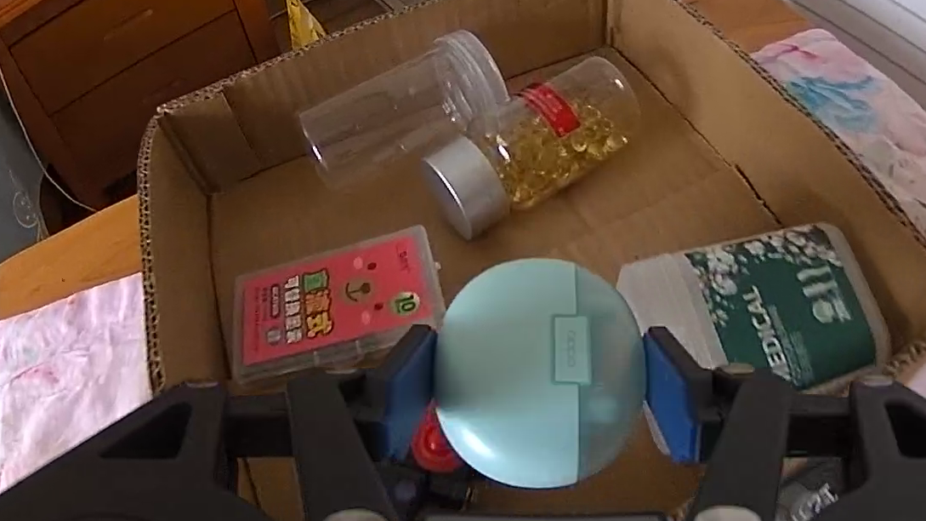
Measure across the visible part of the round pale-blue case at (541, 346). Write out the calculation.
Actual size: about 5.3 cm
Opposite edges: (533, 490), (547, 258)
Apparent size = sqrt((547 - 533)^2 + (490 - 258)^2) = 232 px
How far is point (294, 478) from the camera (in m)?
0.202
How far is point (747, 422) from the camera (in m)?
0.082
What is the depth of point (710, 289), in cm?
19.9
